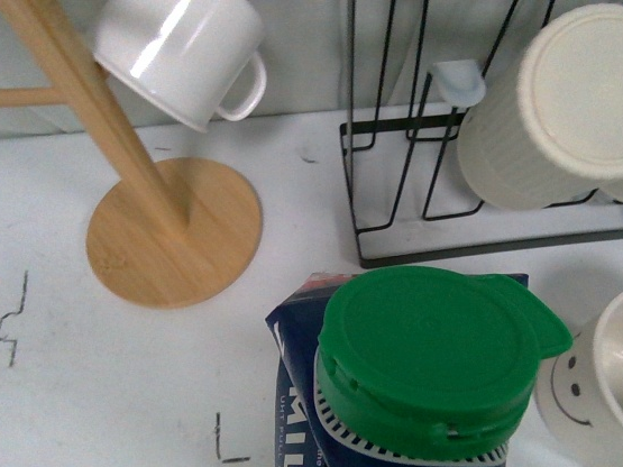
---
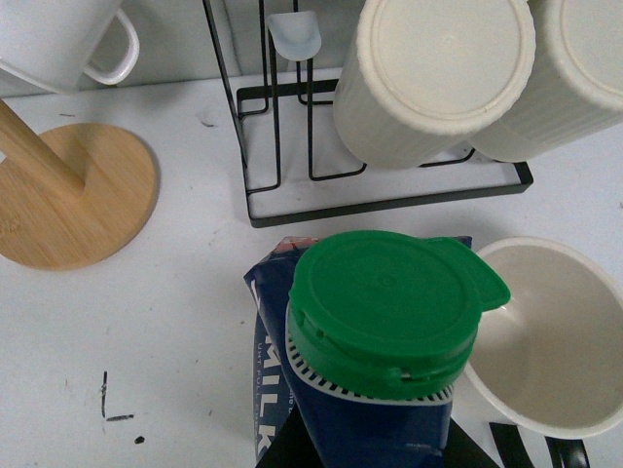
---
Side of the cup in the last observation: right.
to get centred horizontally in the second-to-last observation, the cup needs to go right.
